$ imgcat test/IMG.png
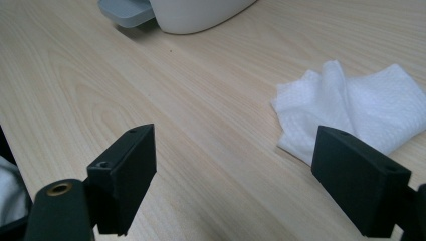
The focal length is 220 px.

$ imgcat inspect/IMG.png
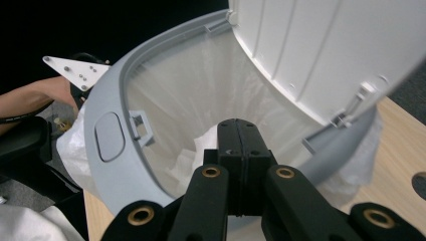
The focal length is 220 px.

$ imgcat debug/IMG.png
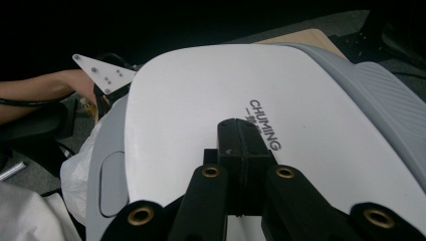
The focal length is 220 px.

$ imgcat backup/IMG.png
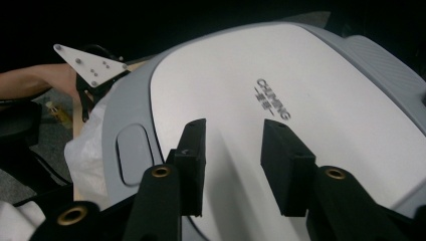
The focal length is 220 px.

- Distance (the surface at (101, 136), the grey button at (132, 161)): 4.0 cm
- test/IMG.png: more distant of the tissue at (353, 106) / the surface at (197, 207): The tissue at (353, 106)
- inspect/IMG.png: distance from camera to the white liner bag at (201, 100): 25.4 cm
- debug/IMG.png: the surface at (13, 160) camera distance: 134.8 cm
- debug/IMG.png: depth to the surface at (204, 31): 134.5 cm
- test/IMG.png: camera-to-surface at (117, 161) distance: 6.3 cm
